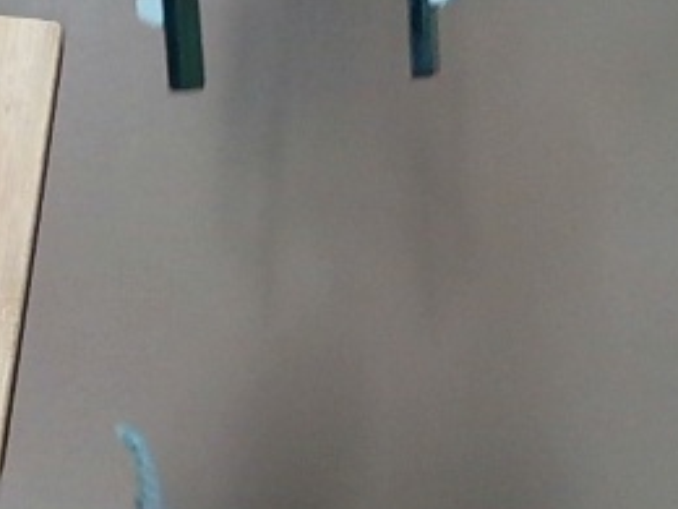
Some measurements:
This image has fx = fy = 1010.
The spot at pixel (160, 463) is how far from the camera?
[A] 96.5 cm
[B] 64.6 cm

[B] 64.6 cm

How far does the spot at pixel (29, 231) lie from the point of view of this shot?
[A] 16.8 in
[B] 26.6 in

[B] 26.6 in

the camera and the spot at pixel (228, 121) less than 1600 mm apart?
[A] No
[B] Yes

[B] Yes

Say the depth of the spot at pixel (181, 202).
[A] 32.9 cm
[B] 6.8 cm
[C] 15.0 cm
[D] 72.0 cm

[D] 72.0 cm

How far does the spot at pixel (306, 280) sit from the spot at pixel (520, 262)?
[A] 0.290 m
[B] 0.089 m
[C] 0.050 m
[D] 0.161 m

[D] 0.161 m

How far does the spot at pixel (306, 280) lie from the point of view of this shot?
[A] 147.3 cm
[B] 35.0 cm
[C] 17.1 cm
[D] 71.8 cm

[D] 71.8 cm

